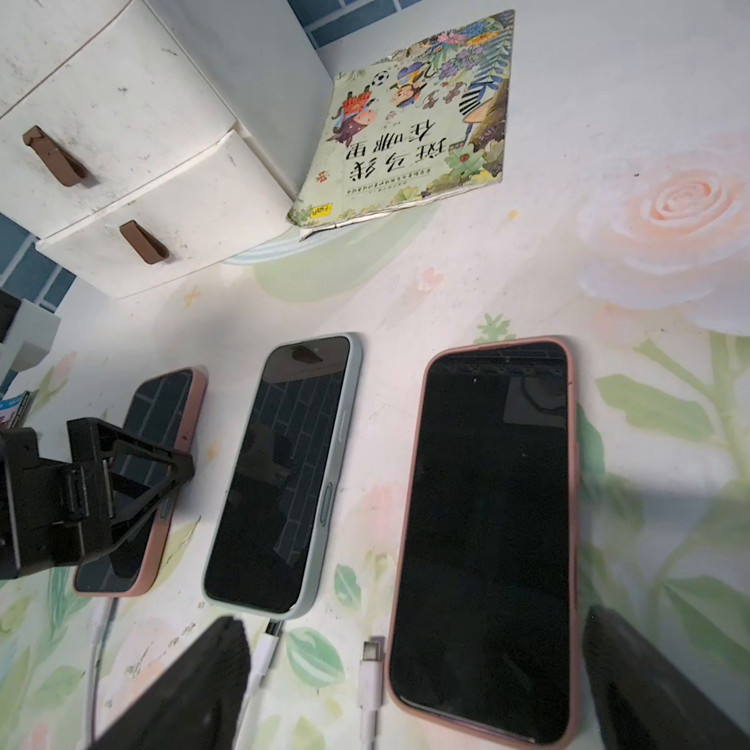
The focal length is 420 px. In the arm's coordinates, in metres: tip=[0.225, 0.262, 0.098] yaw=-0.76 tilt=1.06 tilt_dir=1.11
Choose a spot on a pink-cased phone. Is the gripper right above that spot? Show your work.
Pink-cased phone: at (491, 532)
Going straight down, the gripper lands at: (505, 638)
Gap right in the picture ≈ -0.002 m
Gap up in the picture ≈ 0.037 m
Picture right, in the arm's axes = (cos(yaw), sin(yaw)) = (cos(-0.76), sin(-0.76)) = (0.725, -0.689)
Picture up, in the arm's axes = (-sin(yaw), cos(yaw)) = (0.689, 0.725)
Move = gap right × picture right + gap up × picture up = -0.002 × (0.725, -0.689) + 0.037 × (0.689, 0.725) = (0.024, 0.028) m
New position = tip + move = (0.225, 0.262) + (0.024, 0.028) = (0.249, 0.290) m
Length of the move = √(0.024² + 0.028²) = 0.037 m
Lined up (within 0.02 m)? 0.037 ≥ 0.02, so no
